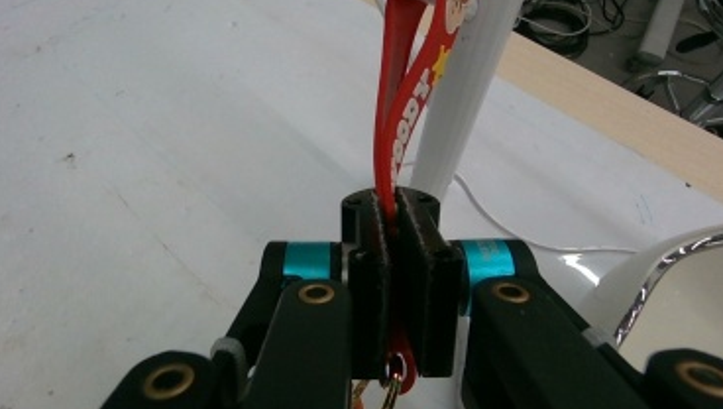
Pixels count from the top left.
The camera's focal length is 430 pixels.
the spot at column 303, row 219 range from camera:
24.1 centimeters
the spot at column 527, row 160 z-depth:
27.3 centimeters
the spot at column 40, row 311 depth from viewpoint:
20.4 centimeters
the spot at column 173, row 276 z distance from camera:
21.8 centimeters
